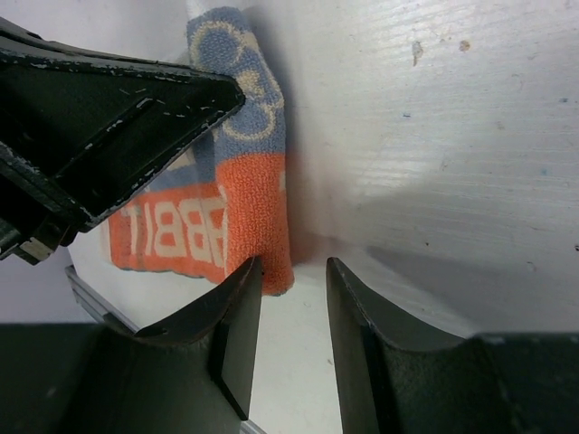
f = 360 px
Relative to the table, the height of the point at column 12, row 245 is 0.11 metres.
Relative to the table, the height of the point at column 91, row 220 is 0.08 metres.
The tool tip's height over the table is 0.03 metres.
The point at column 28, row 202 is 0.10 metres above the table.
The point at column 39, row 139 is 0.09 metres above the table.
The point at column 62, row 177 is 0.09 metres above the table.
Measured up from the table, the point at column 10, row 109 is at 0.10 metres.
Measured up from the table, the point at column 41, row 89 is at 0.09 metres.
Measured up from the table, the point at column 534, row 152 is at 0.00 metres.
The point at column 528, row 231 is 0.00 metres above the table.
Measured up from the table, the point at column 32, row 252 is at 0.11 metres.
